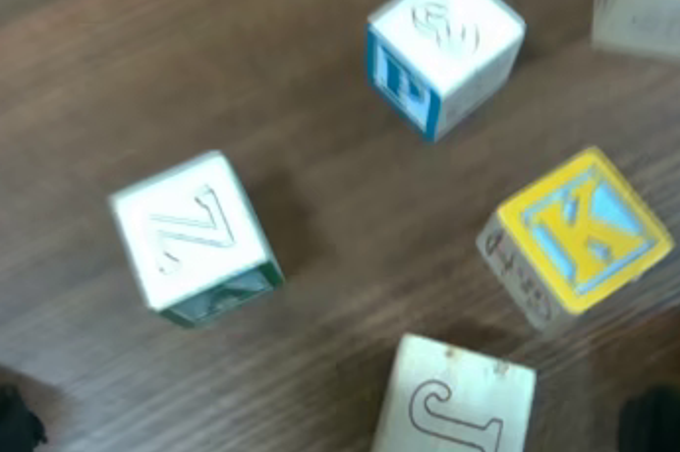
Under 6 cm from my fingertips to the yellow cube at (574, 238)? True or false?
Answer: false
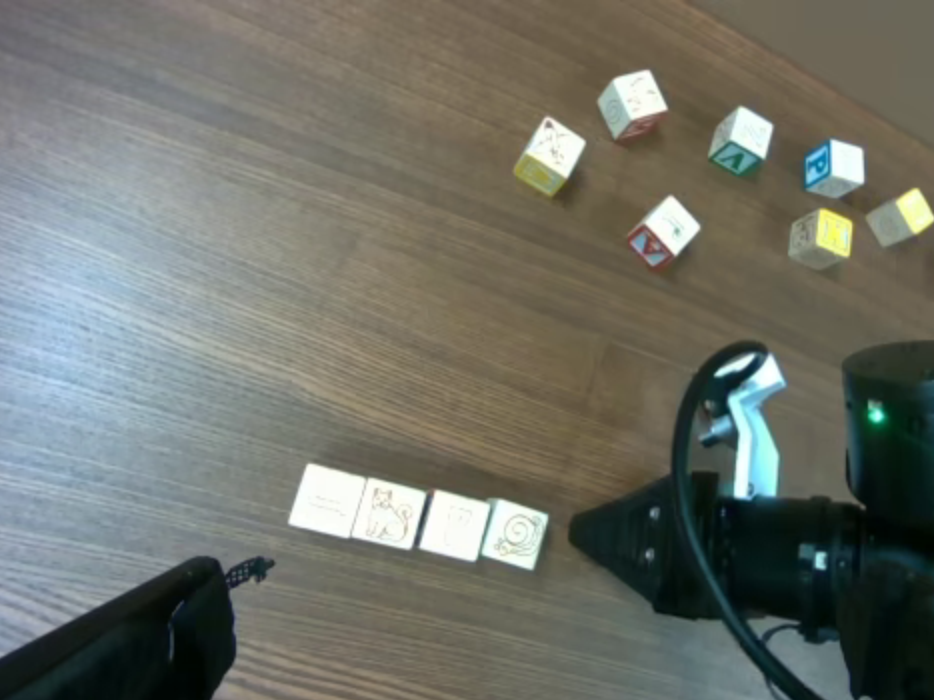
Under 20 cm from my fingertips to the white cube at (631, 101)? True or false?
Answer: false
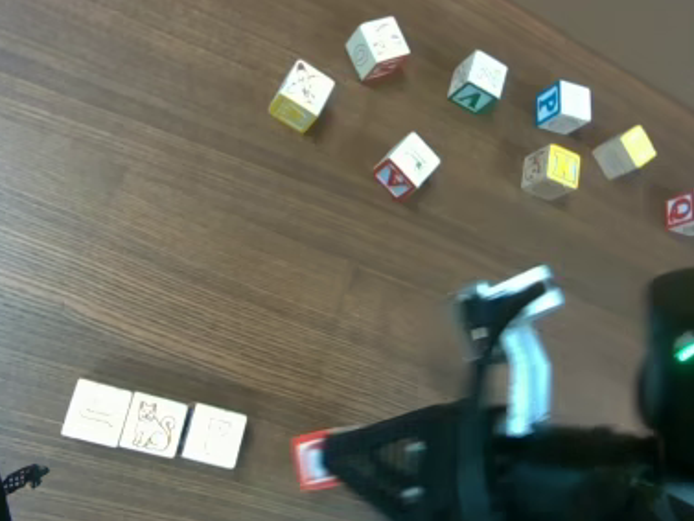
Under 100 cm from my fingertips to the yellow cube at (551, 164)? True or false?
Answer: true
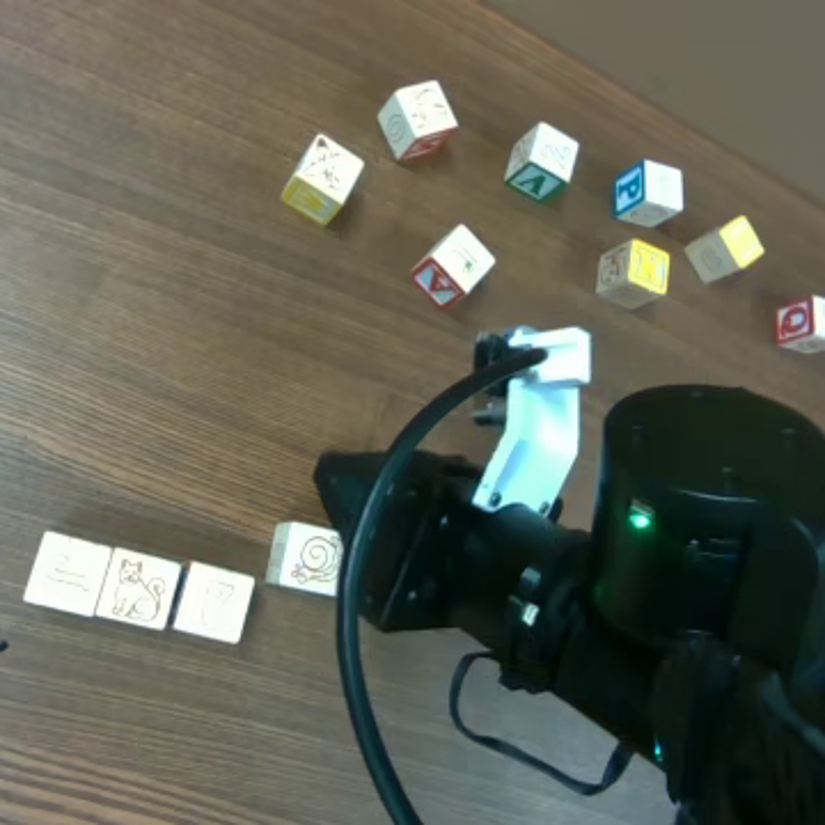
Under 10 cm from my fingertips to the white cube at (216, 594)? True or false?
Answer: false
